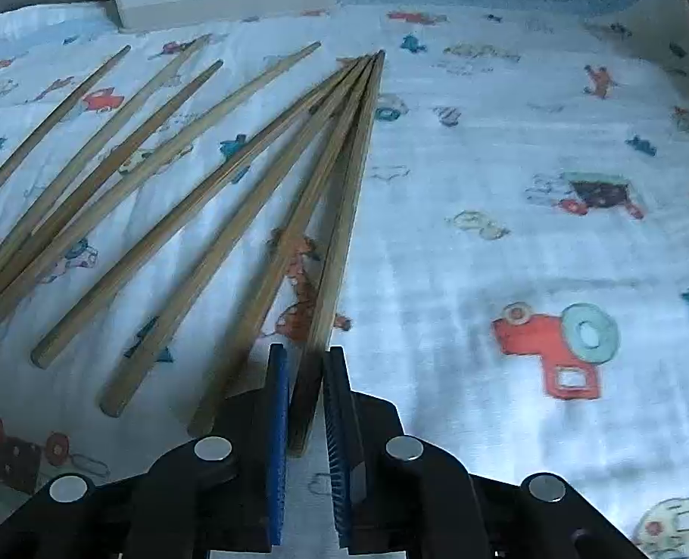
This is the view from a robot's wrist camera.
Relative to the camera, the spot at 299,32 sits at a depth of 11.6in.
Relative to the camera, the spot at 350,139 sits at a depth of 8.0in.
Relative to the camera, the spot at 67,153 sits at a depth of 8.3in.
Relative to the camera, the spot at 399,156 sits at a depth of 7.9in.
